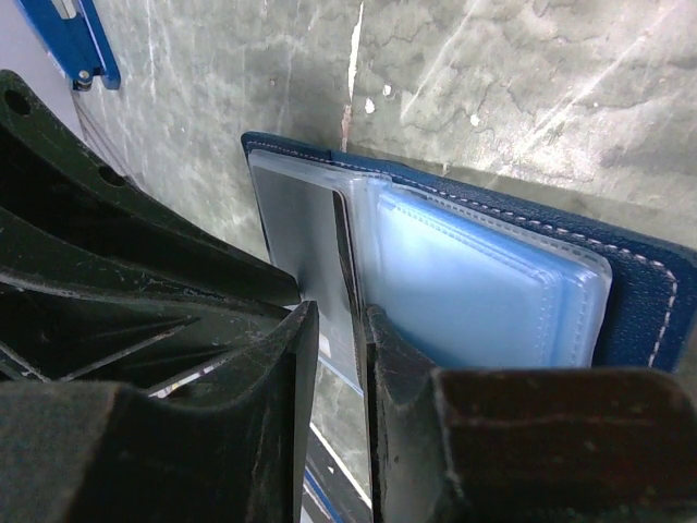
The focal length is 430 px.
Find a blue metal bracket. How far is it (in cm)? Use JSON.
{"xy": [76, 43], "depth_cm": 31.6}
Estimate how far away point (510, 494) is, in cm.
2.9
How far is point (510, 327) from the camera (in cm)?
9.4
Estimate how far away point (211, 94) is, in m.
0.203
